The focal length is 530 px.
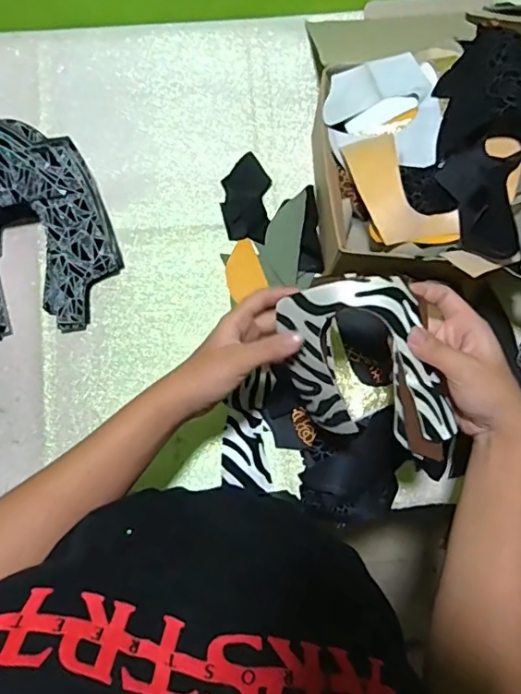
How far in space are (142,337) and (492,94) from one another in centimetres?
41.3

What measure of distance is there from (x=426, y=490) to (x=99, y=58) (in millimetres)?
635

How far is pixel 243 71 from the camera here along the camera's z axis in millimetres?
650

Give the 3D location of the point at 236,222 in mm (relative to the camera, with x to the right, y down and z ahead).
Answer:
(-28, -141, 598)

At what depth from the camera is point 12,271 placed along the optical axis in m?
0.594

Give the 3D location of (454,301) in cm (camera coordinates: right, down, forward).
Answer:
(14.8, -3.5, 40.0)

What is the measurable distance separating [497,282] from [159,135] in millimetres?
431

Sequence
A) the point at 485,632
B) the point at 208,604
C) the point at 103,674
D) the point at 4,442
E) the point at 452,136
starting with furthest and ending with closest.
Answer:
the point at 4,442 → the point at 452,136 → the point at 485,632 → the point at 208,604 → the point at 103,674

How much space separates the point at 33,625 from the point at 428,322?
0.325m

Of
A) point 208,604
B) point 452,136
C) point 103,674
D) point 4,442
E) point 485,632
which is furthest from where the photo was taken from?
point 4,442

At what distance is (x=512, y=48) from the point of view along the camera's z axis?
0.465 m

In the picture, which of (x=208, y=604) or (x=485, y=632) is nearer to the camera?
(x=208, y=604)

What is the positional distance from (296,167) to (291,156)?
1.6cm

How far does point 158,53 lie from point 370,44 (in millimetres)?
263

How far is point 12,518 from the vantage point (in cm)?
36.2

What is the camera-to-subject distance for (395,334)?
380mm

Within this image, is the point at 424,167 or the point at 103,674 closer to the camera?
the point at 103,674

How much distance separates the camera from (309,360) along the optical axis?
1.349ft

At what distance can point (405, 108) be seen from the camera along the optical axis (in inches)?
20.19

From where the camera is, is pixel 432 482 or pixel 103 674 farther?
pixel 432 482

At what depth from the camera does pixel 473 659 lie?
0.343 meters

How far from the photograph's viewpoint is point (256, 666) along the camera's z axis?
8.18 inches

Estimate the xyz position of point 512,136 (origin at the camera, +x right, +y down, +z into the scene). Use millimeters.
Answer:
(226, -190, 474)
